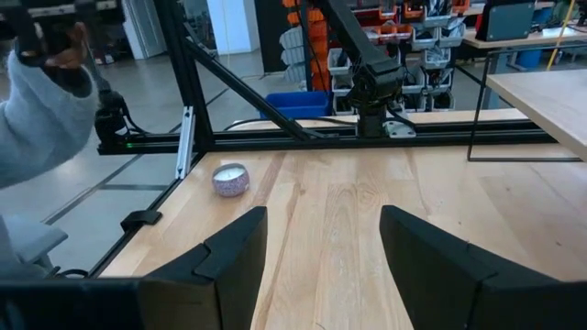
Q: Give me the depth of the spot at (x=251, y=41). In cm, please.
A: about 477.0 cm
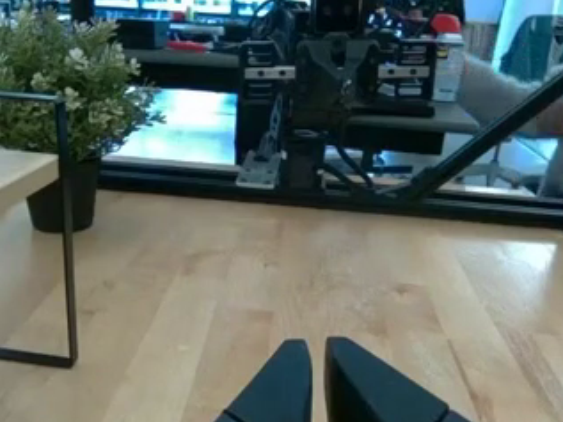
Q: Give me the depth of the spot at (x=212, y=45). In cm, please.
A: about 110.7 cm
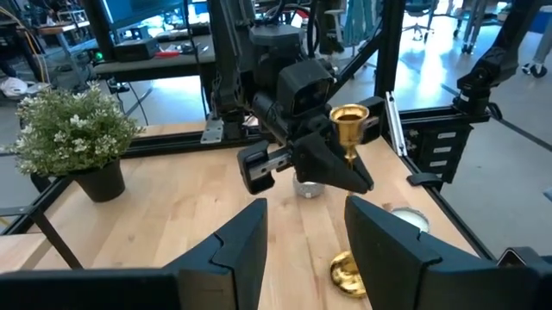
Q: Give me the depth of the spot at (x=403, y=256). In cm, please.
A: about 6.5 cm
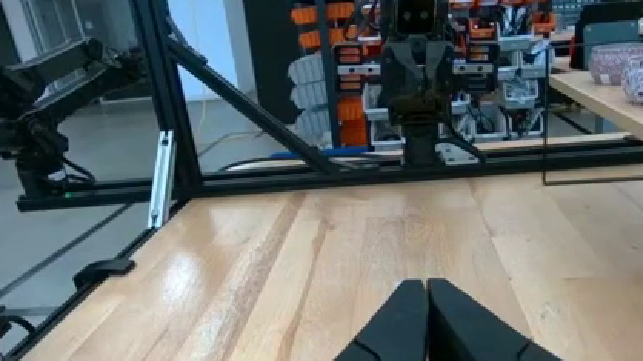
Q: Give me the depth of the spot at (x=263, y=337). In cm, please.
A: about 41.9 cm
